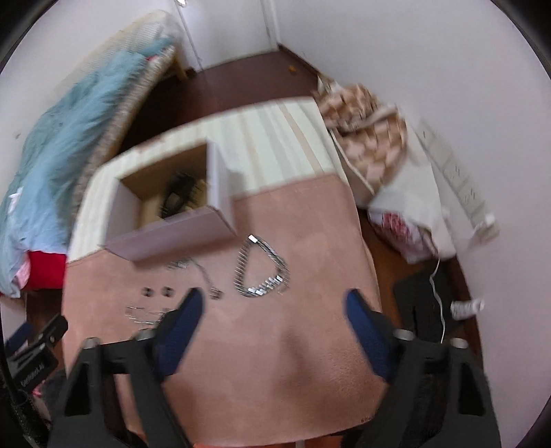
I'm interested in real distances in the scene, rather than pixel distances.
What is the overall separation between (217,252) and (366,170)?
0.541 m

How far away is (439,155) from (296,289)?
66.4 centimetres

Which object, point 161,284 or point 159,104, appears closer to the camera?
point 161,284

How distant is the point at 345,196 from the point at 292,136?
145mm

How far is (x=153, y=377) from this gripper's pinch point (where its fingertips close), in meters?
0.090

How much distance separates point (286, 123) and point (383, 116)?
453 mm

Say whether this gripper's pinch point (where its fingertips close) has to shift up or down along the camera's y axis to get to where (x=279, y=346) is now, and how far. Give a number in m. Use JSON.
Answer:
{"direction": "down", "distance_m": 0.084}

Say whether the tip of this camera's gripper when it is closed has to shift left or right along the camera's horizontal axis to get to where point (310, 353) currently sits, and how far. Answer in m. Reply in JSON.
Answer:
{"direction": "right", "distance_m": 0.038}

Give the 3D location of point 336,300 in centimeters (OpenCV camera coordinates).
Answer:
(6.9, 7.3, 22.0)

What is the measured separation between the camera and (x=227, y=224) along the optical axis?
0.242 metres

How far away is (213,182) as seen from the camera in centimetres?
22.1

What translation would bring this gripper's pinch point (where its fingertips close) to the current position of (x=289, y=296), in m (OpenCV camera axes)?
(0.016, 0.033, 0.100)

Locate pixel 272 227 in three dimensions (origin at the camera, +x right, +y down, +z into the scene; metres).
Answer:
(-0.002, -0.009, 0.268)

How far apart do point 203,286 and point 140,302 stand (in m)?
0.108

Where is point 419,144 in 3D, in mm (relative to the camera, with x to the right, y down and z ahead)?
(508, -315, 565)

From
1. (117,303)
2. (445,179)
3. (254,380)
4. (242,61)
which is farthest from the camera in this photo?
(242,61)

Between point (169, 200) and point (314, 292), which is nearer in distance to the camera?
point (314, 292)

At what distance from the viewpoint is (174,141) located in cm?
38.8

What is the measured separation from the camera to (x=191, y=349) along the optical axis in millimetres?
215

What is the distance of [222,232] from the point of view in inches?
10.00

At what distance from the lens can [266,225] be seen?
27.0cm

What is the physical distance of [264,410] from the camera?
0.575ft

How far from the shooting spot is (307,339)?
0.206 metres

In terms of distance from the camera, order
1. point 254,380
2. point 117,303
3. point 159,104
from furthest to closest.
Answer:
point 159,104
point 117,303
point 254,380

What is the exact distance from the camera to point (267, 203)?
0.933 ft

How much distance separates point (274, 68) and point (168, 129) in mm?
1039

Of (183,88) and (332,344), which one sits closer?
(332,344)
